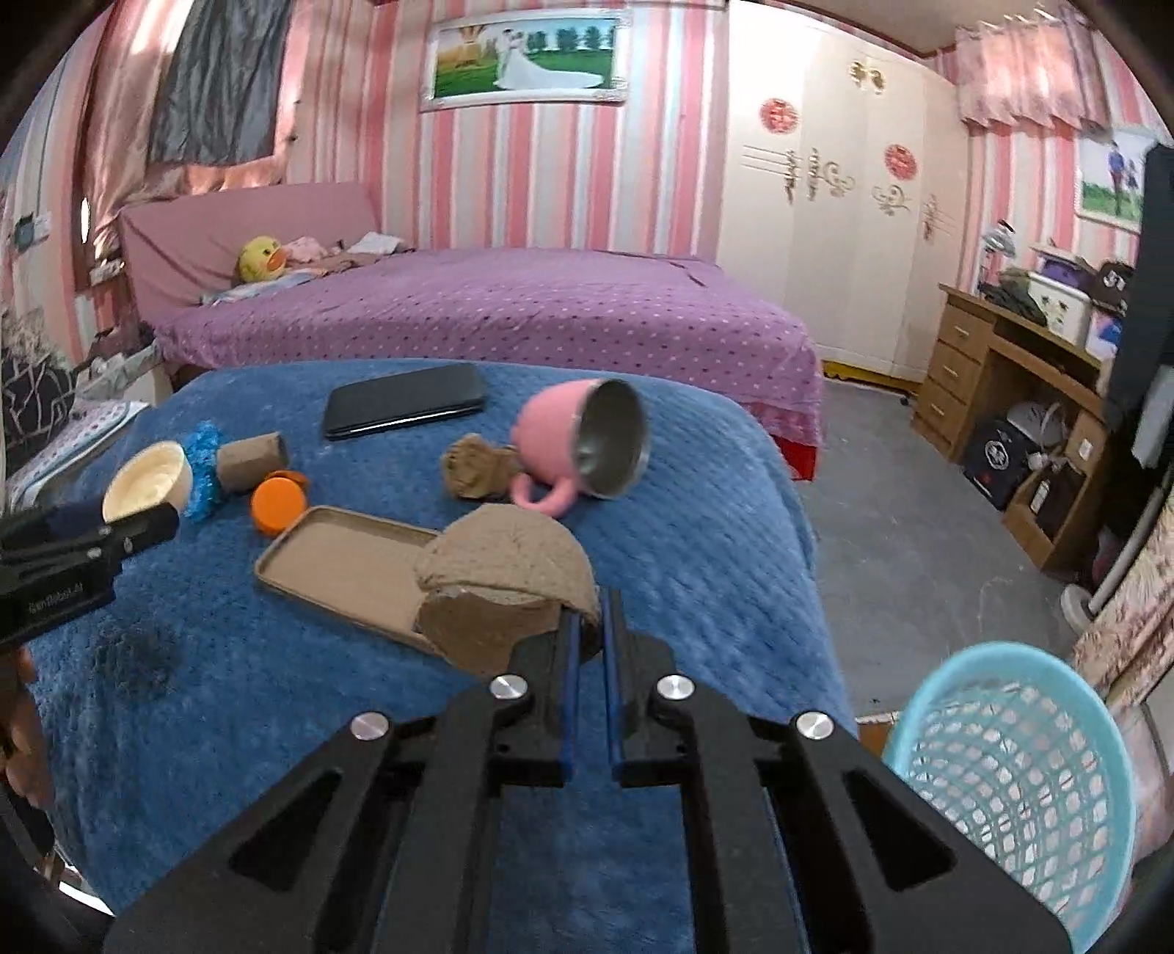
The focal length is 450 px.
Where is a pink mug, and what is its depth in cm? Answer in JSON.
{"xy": [560, 442], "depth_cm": 26.7}
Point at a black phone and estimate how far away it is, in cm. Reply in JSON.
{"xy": [442, 392], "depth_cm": 39.3}
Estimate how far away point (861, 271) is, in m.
1.938
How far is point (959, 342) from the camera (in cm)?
142.2
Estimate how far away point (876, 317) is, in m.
2.057
